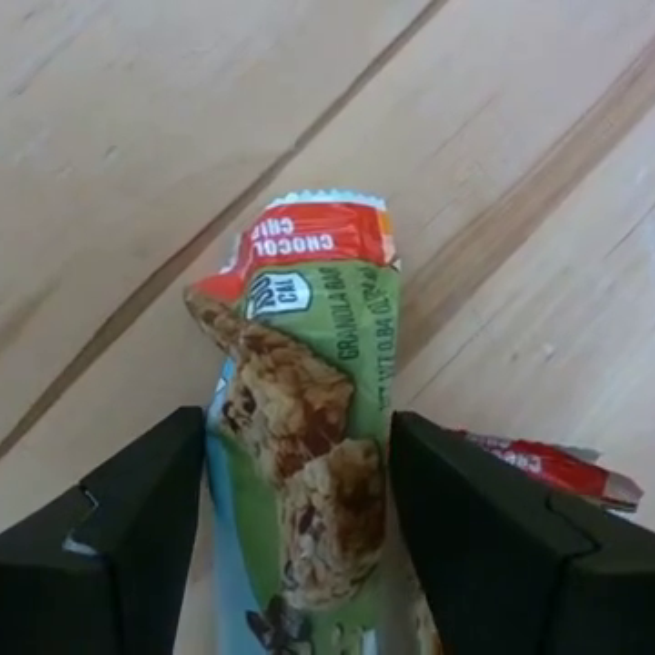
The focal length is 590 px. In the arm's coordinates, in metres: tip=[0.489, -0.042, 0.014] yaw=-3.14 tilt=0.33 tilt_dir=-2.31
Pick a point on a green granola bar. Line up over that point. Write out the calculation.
Green granola bar: at (304, 428)
Where the gripper would land: (296, 435)
Error right in the image ≈ -0.004 m
Error up in the image ≈ 0.006 m
Image right, in the arm's axes = (cos(yaw), sin(yaw)) = (cos(-3.14), sin(-3.14)) = (-1.000, -0.002)
Image up, in the arm's axes = (-sin(yaw), cos(yaw)) = (0.002, -1.000)
Move = error right × image right + error up × image up = -0.004 × (-1.000, -0.002) + 0.006 × (0.002, -1.000) = (0.004, -0.006) m
New position = tip + move = (0.489, -0.042) + (0.004, -0.006) = (0.493, -0.048) m
Length of the move = √(0.004² + (-0.006)²) = 0.007 m
Lined up before moving (within 0.02 m)? 0.007 < 0.02, so yes
